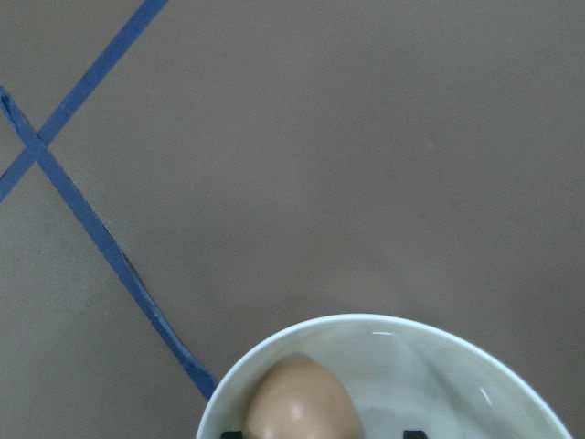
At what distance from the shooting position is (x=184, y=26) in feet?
0.652

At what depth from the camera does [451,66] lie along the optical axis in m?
0.165

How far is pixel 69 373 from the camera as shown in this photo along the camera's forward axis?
0.719ft

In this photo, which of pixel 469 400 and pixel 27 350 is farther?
pixel 27 350

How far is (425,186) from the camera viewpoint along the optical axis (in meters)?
0.168

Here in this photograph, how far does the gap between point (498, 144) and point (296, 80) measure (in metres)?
0.086

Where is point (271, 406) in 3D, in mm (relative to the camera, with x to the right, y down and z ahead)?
(-8, 66, 153)

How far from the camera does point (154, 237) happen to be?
0.670ft

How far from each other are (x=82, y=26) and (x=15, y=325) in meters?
0.162

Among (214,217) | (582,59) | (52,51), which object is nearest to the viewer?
(582,59)

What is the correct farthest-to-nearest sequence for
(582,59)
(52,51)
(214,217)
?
(52,51) > (214,217) > (582,59)

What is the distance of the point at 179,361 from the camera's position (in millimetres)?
201

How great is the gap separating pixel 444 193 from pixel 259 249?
81 mm

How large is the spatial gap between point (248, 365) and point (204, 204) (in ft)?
0.243

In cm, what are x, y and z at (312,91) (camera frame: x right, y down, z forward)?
(0.8, -5.6, 18.1)

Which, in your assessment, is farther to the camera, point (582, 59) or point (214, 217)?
point (214, 217)

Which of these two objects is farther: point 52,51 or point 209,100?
point 52,51

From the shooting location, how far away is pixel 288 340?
0.173 metres

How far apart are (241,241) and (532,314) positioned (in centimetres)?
11.9

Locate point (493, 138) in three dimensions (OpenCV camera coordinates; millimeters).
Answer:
(76, -32, 161)

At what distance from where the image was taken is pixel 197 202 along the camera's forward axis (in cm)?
19.7

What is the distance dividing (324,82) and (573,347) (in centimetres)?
14.0

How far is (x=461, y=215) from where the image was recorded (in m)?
0.164
